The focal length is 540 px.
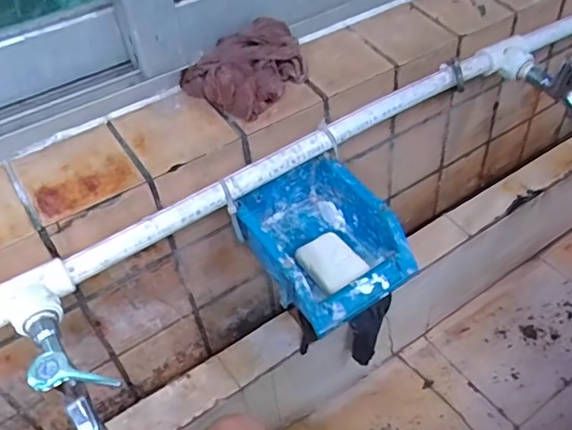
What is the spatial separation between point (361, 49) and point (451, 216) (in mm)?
306

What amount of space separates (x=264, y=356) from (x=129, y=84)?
35.8cm

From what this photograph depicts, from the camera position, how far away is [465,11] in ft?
2.269

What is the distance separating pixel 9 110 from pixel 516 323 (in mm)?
812

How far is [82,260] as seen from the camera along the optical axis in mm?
488

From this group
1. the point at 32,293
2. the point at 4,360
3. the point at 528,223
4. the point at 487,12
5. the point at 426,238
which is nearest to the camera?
the point at 32,293

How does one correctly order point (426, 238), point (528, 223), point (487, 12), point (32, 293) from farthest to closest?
point (528, 223), point (426, 238), point (487, 12), point (32, 293)

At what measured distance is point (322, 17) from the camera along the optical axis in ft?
2.171

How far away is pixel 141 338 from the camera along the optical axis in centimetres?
62.4

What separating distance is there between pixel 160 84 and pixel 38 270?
228mm

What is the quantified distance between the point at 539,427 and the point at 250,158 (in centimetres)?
59.3

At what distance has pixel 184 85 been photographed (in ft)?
1.892

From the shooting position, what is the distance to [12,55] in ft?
1.731

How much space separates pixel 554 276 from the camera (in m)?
0.943

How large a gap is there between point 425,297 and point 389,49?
0.392 metres

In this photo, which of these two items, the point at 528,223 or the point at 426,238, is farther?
the point at 528,223

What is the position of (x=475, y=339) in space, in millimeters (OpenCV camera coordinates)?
(316, 207, 886)

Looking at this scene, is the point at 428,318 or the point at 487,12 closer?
the point at 487,12

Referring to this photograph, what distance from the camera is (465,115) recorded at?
0.762 metres

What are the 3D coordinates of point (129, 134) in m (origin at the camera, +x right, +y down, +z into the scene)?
(-0.158, -0.081, 0.545)

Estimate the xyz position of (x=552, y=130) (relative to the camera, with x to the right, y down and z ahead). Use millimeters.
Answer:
(471, -149, 940)

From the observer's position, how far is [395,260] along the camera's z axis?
557mm
